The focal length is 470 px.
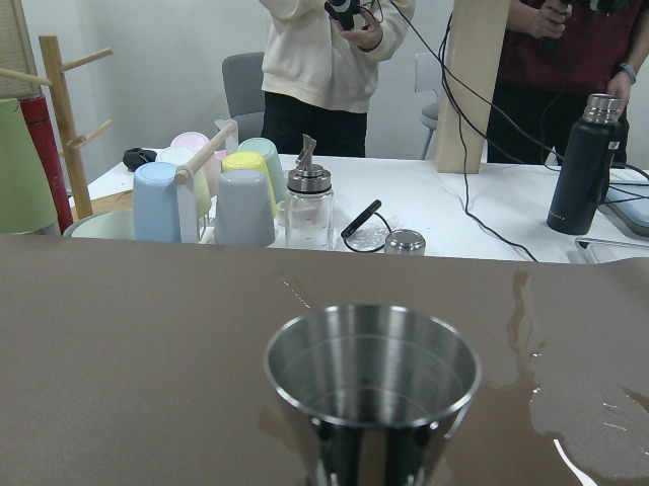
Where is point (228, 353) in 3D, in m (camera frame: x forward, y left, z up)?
(0.362, 0.074, -0.083)

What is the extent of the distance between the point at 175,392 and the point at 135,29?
2223mm

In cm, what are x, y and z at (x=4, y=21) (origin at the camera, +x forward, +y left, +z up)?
(135.5, 92.9, 65.1)

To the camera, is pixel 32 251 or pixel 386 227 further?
pixel 386 227

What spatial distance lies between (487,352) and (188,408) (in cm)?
22.8

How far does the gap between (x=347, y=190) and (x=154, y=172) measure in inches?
19.06

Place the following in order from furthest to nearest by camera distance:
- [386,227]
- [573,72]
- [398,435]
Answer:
[573,72]
[386,227]
[398,435]

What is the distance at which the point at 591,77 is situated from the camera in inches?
51.79

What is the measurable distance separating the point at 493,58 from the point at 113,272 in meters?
0.854

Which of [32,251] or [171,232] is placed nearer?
[32,251]

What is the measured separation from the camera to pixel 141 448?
11.24 inches

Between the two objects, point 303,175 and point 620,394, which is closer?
point 620,394

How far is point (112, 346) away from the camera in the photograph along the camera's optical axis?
365 millimetres

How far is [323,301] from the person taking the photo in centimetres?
43.0

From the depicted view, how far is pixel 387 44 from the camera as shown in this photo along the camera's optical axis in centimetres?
121.6

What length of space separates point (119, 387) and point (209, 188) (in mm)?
407

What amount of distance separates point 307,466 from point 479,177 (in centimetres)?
95.7

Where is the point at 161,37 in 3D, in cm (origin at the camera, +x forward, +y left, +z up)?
(214.1, 74.2, 94.6)

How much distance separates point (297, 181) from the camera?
0.540m

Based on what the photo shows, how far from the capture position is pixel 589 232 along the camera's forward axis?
2.696ft

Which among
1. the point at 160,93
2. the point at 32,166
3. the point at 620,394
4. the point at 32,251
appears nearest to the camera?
the point at 620,394

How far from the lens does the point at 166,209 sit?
1.800 ft

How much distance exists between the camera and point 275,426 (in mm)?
303
